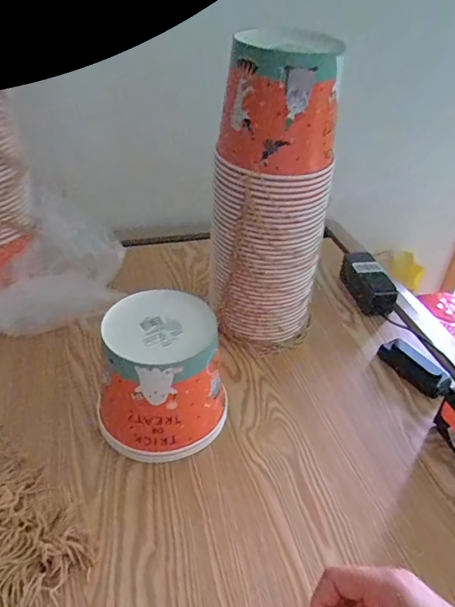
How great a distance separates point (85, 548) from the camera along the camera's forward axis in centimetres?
46.1

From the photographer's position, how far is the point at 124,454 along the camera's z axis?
0.559m

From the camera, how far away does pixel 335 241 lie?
1017 millimetres

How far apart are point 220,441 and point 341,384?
20.7 centimetres

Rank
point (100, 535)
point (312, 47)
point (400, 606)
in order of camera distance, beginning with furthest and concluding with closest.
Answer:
point (312, 47), point (100, 535), point (400, 606)

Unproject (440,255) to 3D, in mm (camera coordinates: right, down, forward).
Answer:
(716, -161, 1557)

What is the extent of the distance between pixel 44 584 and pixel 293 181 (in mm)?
510

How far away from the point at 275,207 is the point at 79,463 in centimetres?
39.3

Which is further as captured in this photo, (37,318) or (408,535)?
(37,318)

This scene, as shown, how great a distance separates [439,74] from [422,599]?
147.4cm

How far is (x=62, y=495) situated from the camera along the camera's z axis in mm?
510

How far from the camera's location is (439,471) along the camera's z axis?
56.7cm

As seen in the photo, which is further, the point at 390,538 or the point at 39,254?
the point at 39,254

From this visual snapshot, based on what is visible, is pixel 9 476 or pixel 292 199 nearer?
pixel 9 476

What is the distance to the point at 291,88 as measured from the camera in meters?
0.514

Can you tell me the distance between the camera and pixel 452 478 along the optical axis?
0.559 metres

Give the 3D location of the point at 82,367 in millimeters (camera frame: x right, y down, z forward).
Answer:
(-209, 92, 665)

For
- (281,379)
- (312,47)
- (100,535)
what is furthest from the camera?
(281,379)

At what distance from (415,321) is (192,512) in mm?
520

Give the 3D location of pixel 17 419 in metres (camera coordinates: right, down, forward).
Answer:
(-0.265, 0.147, 0.585)

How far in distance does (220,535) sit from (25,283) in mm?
435

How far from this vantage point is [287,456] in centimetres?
57.3

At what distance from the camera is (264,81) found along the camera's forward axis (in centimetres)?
51.7
